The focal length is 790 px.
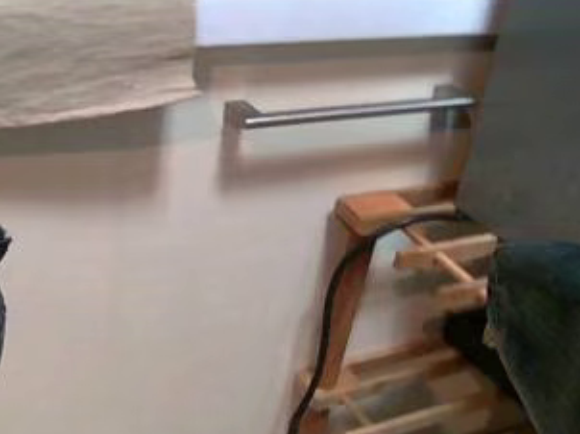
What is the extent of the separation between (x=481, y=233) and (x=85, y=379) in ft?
1.027

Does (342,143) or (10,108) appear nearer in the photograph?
(10,108)

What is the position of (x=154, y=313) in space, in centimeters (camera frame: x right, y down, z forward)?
(-10.1, 7.1, 56.9)

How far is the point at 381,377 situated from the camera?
684 mm

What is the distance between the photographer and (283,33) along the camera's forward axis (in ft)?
1.599

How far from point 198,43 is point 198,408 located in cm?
32.5

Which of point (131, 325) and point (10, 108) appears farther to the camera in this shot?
point (131, 325)

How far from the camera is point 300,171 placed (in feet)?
1.868

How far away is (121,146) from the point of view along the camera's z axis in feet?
1.586

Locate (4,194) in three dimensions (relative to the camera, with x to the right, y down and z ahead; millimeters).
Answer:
(-174, -13, 457)

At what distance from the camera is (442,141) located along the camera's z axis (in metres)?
0.621

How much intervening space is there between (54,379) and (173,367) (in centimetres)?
9.6

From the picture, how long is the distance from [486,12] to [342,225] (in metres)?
0.185

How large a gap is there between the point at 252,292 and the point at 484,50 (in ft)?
0.818

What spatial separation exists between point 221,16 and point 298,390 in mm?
358

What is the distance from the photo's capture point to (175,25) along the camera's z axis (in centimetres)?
43.5

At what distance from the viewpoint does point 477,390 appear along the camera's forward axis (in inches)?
29.32

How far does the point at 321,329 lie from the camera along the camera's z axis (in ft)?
2.098

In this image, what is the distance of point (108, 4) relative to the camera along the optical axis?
41.2 centimetres

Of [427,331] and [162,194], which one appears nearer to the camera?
[162,194]

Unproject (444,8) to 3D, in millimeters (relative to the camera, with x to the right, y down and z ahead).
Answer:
(103, -142, 546)
